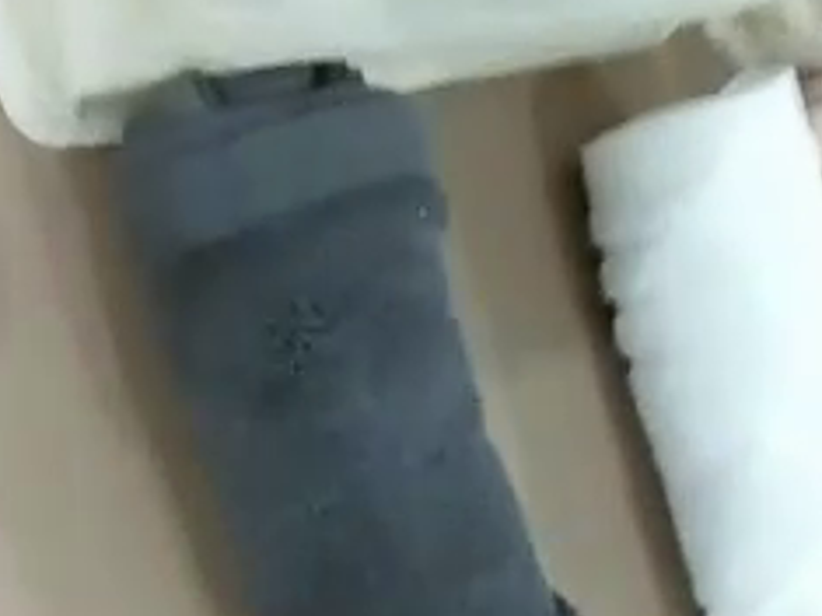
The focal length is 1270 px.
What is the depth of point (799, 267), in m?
0.408
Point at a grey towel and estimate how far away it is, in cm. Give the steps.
Pixel: (355, 453)
Endpoints: (206, 498), (480, 413)
Apparent span = sqrt((480 - 206)^2 + (498 - 413)^2) = 287 px
Actual span ≈ 7.2 cm
Distance from the camera = focal length * actual span / apparent span = 1270 * 7.2 / 287 = 31.9 cm
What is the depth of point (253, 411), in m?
0.296
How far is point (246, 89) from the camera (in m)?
0.295
